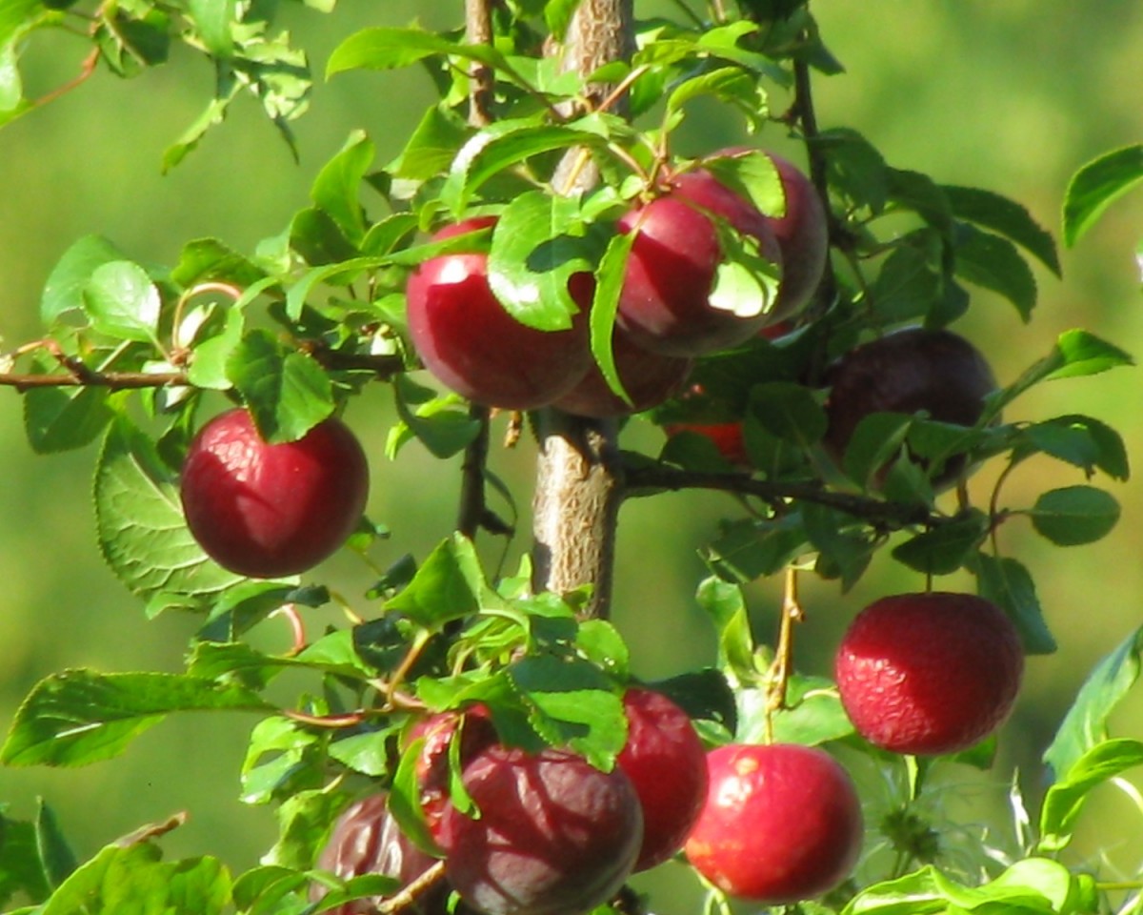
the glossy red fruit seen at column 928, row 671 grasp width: 1.8in.
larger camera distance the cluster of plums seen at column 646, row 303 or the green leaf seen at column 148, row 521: The green leaf.
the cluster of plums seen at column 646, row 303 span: 3.8in.
